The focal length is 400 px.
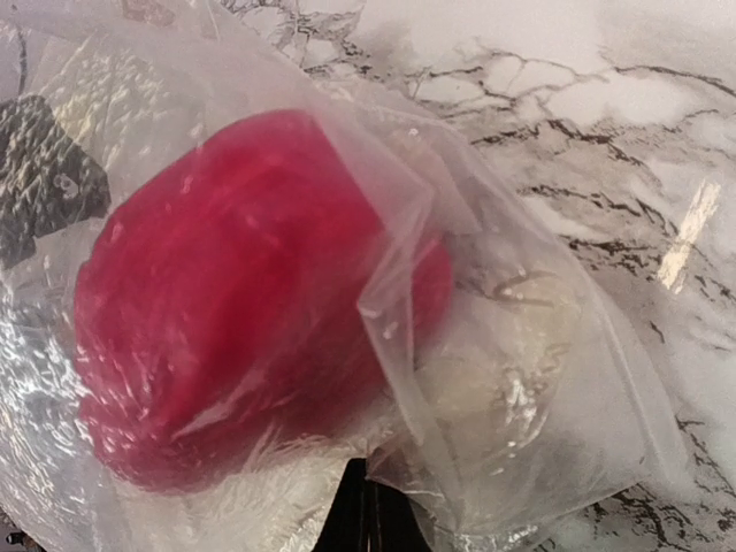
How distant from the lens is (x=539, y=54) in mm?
83

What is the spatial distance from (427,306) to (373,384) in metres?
0.02

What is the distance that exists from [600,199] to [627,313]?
0.080ft

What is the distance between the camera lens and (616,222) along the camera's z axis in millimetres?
69

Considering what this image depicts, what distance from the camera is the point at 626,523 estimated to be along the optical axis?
0.06 meters

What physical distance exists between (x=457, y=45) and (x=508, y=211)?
0.05 m

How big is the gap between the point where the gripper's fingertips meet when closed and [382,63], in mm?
123

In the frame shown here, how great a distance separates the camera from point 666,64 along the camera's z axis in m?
0.06

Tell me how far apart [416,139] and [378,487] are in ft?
0.28

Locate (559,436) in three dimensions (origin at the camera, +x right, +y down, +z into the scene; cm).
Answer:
(4.1, 3.3, 6.9)

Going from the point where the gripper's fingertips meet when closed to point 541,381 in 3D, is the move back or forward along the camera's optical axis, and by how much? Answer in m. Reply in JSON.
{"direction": "back", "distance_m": 0.020}

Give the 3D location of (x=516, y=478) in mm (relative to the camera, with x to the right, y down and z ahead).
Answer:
(34, 44, 72)

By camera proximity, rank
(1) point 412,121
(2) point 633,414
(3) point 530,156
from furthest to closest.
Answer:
1. (1) point 412,121
2. (3) point 530,156
3. (2) point 633,414

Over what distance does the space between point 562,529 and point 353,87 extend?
0.14 meters

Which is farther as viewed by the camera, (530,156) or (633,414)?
(530,156)

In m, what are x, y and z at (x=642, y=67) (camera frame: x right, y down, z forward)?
(0.065, -0.047, 0.066)

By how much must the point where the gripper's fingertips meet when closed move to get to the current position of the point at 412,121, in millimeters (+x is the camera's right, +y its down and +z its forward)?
(14, -94, 10)

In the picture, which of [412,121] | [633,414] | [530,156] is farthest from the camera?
[412,121]

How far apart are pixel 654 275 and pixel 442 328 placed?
4.7 cm

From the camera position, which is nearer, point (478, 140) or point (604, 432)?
point (604, 432)

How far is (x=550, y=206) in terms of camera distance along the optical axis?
0.260ft

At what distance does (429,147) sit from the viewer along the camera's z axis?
0.10m

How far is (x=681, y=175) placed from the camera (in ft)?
0.20

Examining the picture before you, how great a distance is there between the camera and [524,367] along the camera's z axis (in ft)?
0.25

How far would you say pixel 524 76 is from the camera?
0.09m

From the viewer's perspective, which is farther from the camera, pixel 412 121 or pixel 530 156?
pixel 412 121
